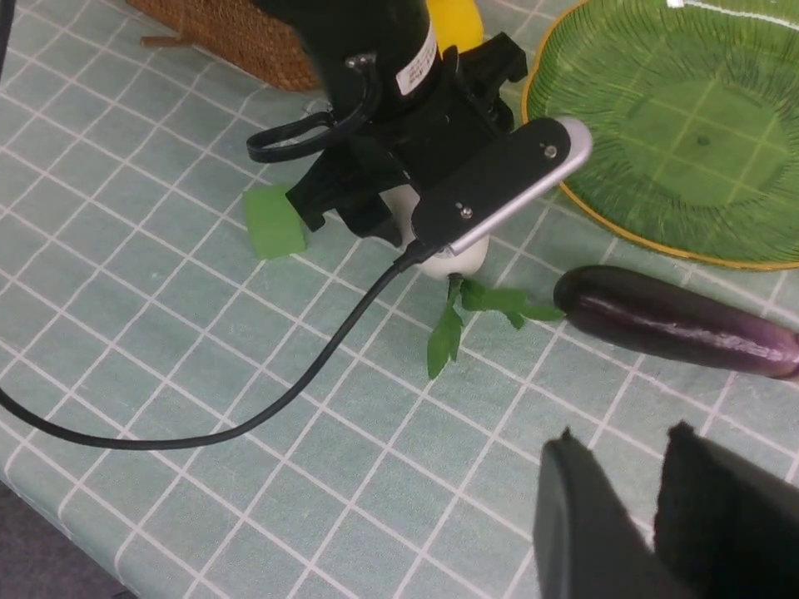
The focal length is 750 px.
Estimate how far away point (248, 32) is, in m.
0.555
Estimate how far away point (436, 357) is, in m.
0.469
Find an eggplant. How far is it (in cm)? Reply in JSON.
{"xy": [629, 309], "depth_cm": 43.6}
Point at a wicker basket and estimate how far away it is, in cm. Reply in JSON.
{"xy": [225, 26], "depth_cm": 56.6}
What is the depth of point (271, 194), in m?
0.506
